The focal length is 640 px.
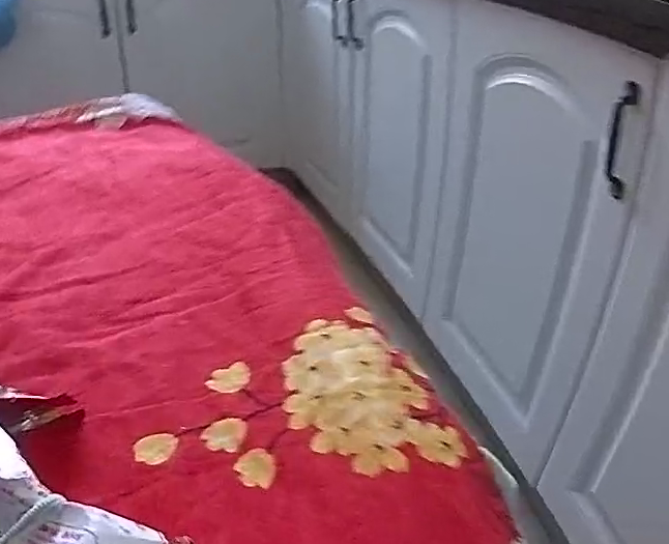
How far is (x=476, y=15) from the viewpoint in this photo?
2.779ft

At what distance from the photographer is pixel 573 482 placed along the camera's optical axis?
0.759 meters

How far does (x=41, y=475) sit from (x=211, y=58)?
1539 mm

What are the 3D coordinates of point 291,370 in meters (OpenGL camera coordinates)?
(-0.018, -0.041, -0.267)

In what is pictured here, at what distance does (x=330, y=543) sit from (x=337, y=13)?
1.262 metres

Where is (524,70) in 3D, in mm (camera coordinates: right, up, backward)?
(256, 263, -775)

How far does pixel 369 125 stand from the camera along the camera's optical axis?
4.166ft

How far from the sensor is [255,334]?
0.950 feet

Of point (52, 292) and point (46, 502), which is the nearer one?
point (46, 502)

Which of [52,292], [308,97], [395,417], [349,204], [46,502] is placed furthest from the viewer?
[308,97]

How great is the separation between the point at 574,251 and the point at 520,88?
217mm

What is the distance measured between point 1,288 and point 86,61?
1347mm

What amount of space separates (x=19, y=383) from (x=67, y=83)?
1435 millimetres

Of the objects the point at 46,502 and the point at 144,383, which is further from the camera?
the point at 144,383

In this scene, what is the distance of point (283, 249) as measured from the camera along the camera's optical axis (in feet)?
1.142

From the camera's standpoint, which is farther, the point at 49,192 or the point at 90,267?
the point at 49,192

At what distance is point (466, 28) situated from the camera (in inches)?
34.66

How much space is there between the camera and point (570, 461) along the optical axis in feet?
2.512

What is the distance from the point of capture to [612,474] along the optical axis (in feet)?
2.253

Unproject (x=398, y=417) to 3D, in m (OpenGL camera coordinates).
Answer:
(0.025, -0.054, -0.240)

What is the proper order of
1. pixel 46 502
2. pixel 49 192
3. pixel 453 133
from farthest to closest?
pixel 453 133 > pixel 49 192 > pixel 46 502

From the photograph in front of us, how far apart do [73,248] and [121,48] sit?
52.02 inches

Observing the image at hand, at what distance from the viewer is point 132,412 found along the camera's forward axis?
0.244m
